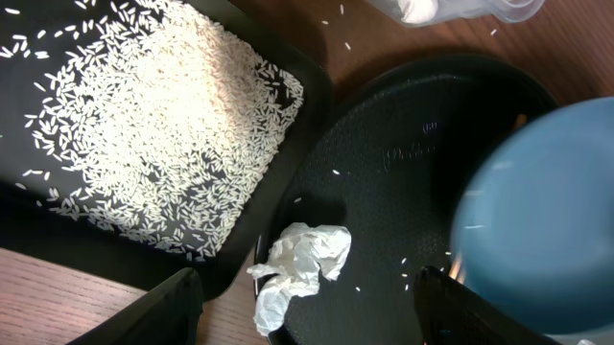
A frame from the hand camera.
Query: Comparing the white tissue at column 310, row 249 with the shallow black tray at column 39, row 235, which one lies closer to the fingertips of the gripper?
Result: The white tissue.
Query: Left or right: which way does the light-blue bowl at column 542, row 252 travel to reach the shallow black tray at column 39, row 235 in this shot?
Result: Left.
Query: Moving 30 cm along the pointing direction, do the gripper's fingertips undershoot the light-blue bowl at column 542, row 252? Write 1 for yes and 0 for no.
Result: 0
